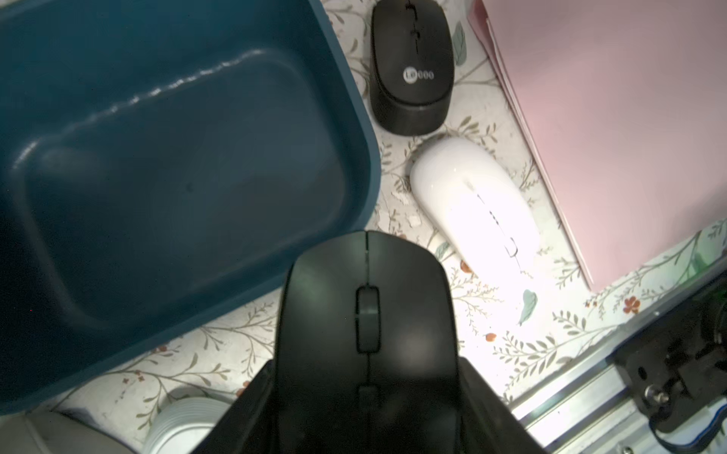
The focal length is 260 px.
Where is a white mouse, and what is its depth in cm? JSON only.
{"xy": [468, 196], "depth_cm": 16.8}
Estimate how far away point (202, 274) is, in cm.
18.4
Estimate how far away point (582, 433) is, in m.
0.207
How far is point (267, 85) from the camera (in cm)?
18.7
